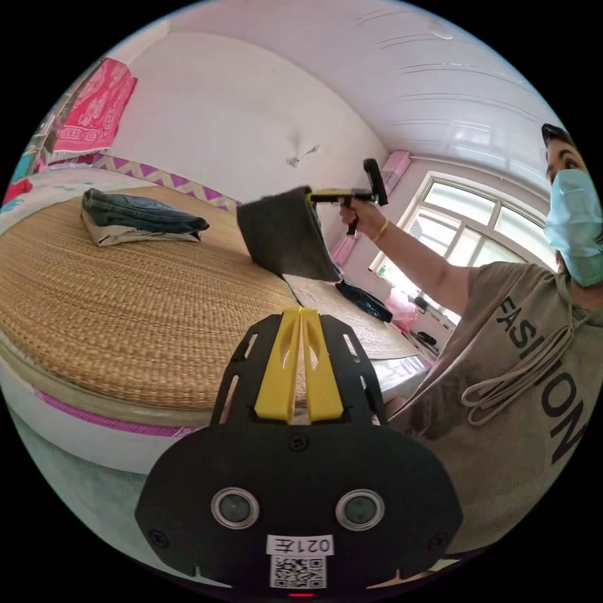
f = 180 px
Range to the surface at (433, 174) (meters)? 2.121 meters.
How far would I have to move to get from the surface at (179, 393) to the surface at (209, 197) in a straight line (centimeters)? 269.7 centimeters.
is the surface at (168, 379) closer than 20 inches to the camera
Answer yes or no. Yes.
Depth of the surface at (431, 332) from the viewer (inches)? 79.2 inches.
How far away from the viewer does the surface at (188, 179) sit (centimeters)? 172.3 centimeters.
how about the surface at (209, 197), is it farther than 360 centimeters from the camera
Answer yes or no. No.
